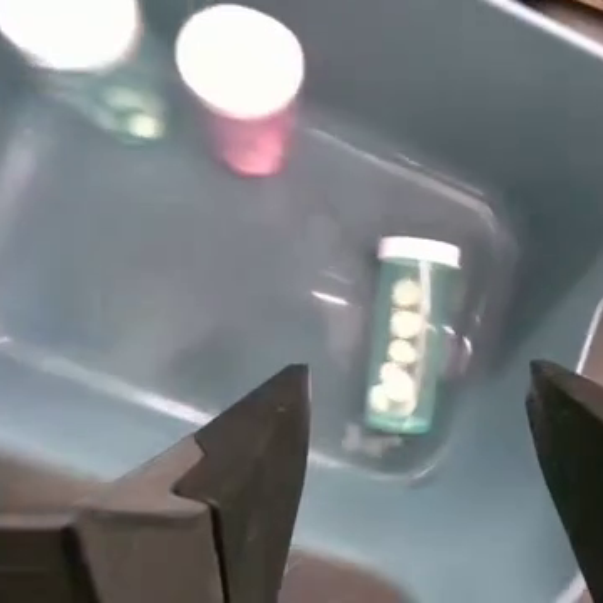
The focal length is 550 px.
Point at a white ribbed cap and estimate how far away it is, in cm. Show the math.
Pixel: (399, 248)
Opposite edges: (380, 246), (459, 255)
Size in the image = √((459 − 380)² + (255 − 246)²) = 80 px
Actual size ≈ 2.8 cm
Distance from the camera = focal length × actual size / size in the image = 550 × 2.8 / 80 = 19.2 cm
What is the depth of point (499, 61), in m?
0.14
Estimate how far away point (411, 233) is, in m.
0.20
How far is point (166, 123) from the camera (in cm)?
19.0
